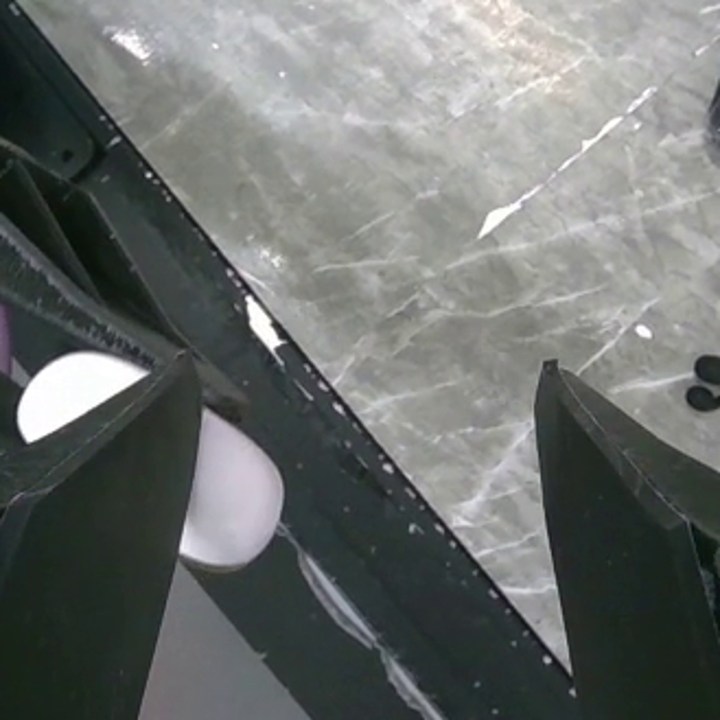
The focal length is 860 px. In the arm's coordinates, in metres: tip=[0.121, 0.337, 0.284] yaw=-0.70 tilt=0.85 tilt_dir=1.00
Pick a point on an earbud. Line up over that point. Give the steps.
Earbud: pixel (714, 370)
Where the gripper would land: (471, 298)
Offset right in the image ≈ 0.114 m
Offset up in the image ≈ -0.032 m
Image right, in the arm's axes = (cos(yaw), sin(yaw)) = (cos(-0.70), sin(-0.70)) = (0.765, -0.644)
Image up, in the arm's axes = (-sin(yaw), cos(yaw)) = (0.644, 0.765)
Move = offset right × image right + offset up × image up = 0.114 × (0.765, -0.644) + (-0.032) × (0.644, 0.765) = (0.067, -0.098) m
Goal = tip + move = (0.121, 0.337) + (0.067, -0.098) = (0.188, 0.239) m
Length of the move = √(0.067² + (-0.098)²) = 0.119 m
Lined up before the move (within 0.02 m)? 0.119 ≥ 0.02, so no
